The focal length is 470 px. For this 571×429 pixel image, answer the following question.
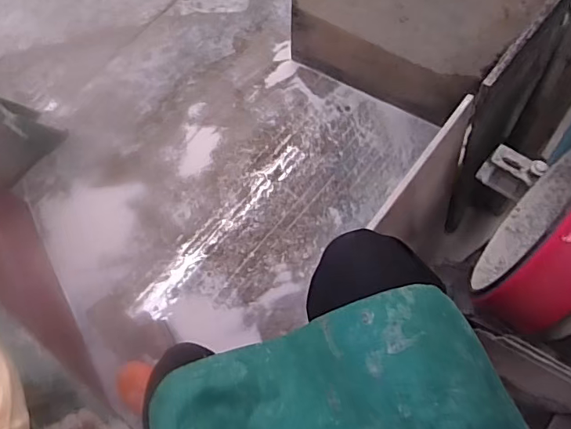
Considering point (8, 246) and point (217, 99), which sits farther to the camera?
point (217, 99)

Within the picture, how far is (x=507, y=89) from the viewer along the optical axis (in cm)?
93.8

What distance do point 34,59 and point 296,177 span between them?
941mm

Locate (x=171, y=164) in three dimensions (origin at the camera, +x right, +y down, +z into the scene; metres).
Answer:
(-0.331, -0.148, 1.355)

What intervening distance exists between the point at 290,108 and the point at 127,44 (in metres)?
0.585

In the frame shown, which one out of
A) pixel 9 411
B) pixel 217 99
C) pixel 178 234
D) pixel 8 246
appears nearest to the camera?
pixel 9 411

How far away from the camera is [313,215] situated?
131.6 centimetres

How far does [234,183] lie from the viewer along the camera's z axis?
4.370ft

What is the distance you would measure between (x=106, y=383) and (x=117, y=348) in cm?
13.4

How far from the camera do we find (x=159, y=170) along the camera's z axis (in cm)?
134.9

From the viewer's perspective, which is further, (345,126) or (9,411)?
(345,126)

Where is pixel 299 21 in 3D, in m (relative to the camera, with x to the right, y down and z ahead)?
(0.037, -0.534, 1.287)

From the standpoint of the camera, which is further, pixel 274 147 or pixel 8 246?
pixel 274 147

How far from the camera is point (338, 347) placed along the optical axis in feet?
1.671

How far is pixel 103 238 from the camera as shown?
4.215 ft

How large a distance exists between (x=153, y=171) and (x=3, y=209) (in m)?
0.398

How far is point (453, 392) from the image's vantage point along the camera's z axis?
1.493 feet

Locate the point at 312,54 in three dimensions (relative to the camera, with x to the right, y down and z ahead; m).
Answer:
(0.079, -0.485, 1.415)

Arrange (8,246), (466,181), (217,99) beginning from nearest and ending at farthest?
1. (8,246)
2. (466,181)
3. (217,99)

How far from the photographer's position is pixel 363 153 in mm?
1372

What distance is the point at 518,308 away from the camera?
63.4cm

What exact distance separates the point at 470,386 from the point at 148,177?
108.1cm

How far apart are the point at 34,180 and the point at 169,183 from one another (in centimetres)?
39.2
